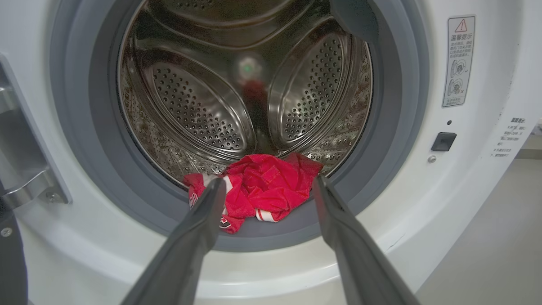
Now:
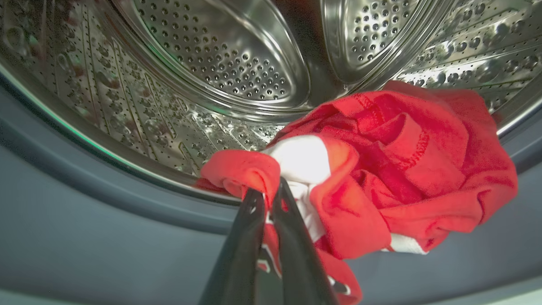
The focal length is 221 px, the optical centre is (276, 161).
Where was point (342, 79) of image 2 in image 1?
[277, 146]
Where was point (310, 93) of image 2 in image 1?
[255, 150]
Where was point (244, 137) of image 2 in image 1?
[203, 170]
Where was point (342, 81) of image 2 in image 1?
[277, 148]
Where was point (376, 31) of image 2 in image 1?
[300, 123]
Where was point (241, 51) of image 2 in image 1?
[214, 114]
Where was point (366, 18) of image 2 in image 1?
[294, 115]
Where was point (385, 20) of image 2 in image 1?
[303, 115]
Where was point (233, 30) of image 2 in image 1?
[212, 102]
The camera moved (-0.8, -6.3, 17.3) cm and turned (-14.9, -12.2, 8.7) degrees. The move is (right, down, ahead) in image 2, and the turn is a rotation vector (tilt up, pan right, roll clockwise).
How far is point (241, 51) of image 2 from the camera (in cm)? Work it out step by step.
Same point in image 1: (214, 114)
Lens distortion: small
Without the rotation = (214, 114) rotated by (14.9, 12.2, -8.7) degrees = (248, 60)
Shift in y = 60 - 51 = 9 px, too small to triangulate
Estimated depth ≈ 36.2 cm
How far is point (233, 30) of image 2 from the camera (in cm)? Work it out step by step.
Same point in image 1: (212, 102)
Lens distortion: small
Without the rotation = (212, 102) rotated by (14.9, 12.2, -8.7) degrees = (244, 47)
Shift in y = 47 - 30 = 17 px
Pixels from centre = 47 - 161 = -114 px
Depth = (focal length × move down - pixels from centre × move ahead) / shift = (221 × (-6.3) - (-114) × 17.3) / 17 = (-1392.3 - (-1972.2)) / 17 = 579.9 / 17 = 34.1 cm
